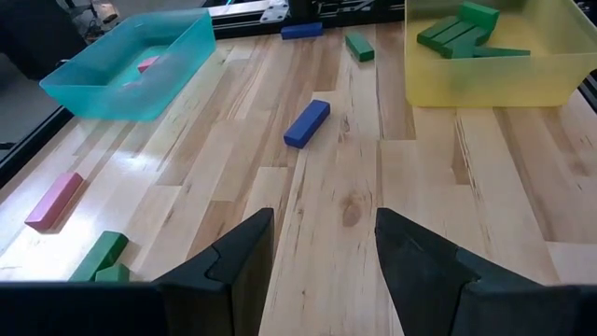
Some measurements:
Q: To slide the blue block at x=310, y=120 toward the green block at x=103, y=256, which way do I push it, right or left, from the camera's view?
A: Left
Q: Cropping steadily from the left border, which object starts losing pixels first: the blue block at x=310, y=120 or the green block at x=103, y=256?
A: The green block
Q: Hit the pink block at x=44, y=215 sideways toward the farthest side edge of the frame. Which way is that, right or left?
A: Right
